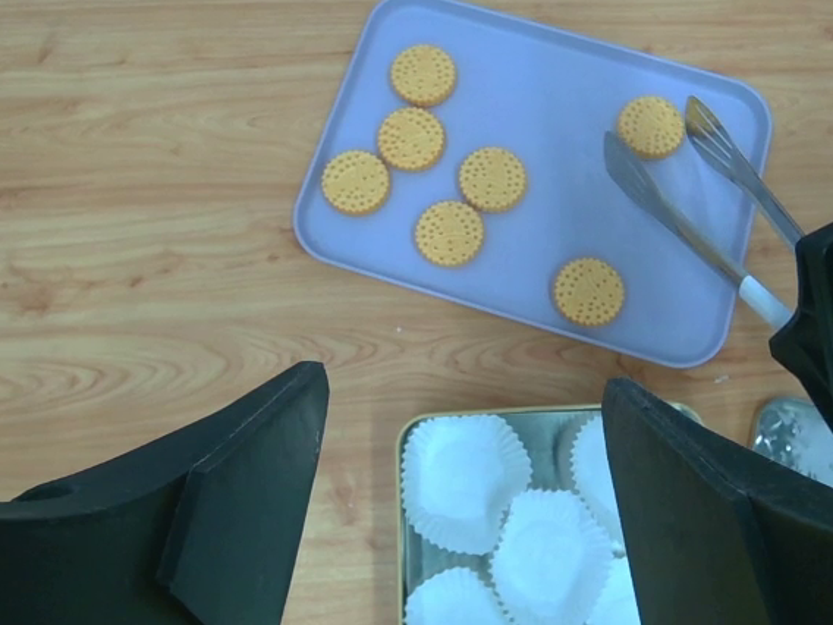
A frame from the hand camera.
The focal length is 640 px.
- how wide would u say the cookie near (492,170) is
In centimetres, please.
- Roughly 5cm.
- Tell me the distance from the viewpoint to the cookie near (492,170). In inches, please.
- Roughly 18in.
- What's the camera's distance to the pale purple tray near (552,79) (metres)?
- Roughly 0.47m.
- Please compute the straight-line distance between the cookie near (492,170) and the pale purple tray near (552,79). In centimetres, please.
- Roughly 9cm.
